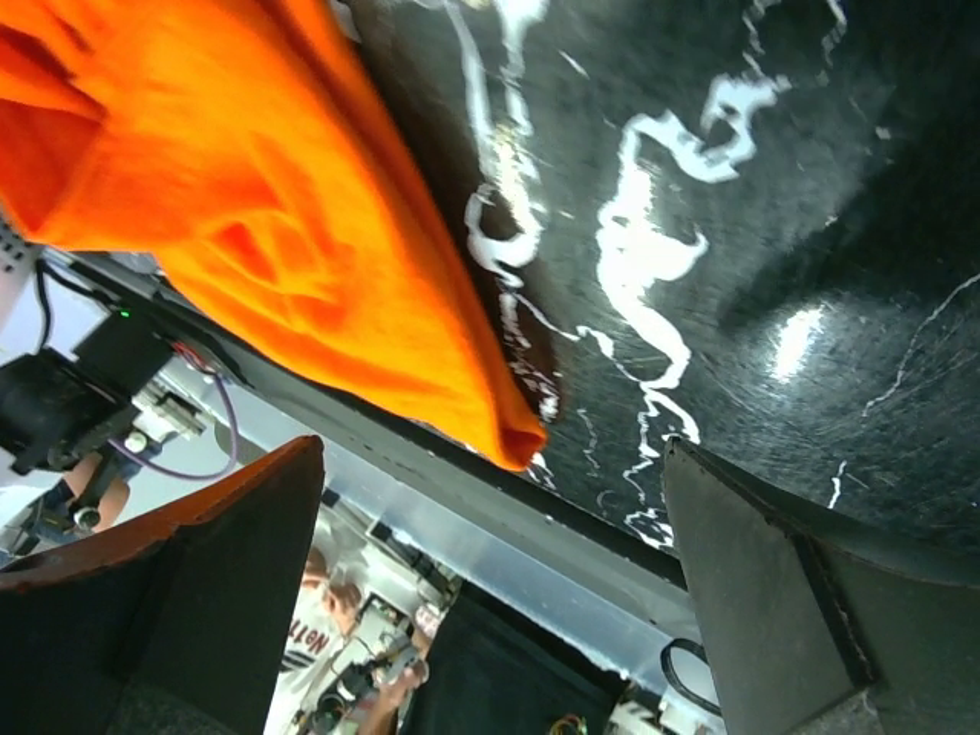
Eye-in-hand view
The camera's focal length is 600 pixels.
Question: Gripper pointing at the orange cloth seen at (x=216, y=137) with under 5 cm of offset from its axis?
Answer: nope

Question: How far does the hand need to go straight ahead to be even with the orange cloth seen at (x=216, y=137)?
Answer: ~3.0 in

